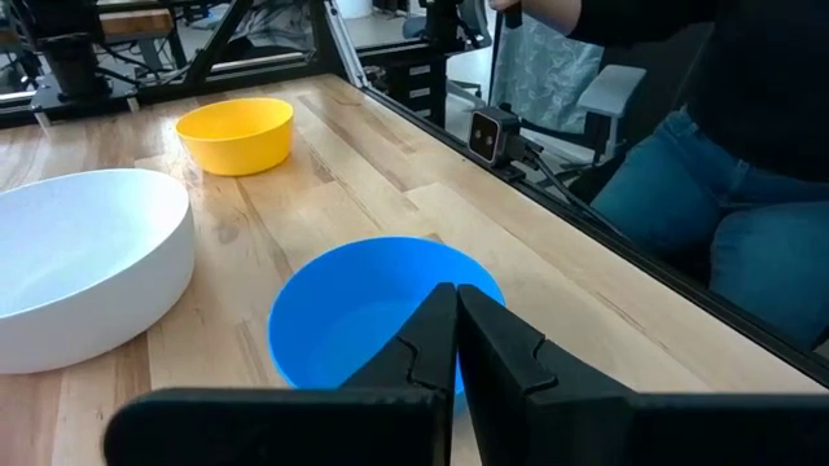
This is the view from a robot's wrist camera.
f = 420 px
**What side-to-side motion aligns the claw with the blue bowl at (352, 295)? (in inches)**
Left 2.1in.

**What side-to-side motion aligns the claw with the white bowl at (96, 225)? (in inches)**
Left 10.4in.

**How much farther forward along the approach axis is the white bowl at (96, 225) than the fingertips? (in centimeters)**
21.4cm.

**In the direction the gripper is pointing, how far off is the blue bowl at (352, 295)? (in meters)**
0.148m.

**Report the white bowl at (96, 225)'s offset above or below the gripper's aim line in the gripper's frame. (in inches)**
Down 1.9in.

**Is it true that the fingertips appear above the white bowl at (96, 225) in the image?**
No.

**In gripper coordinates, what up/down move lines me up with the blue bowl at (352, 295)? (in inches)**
Down 2.9in.

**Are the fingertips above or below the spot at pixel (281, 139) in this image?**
Below.

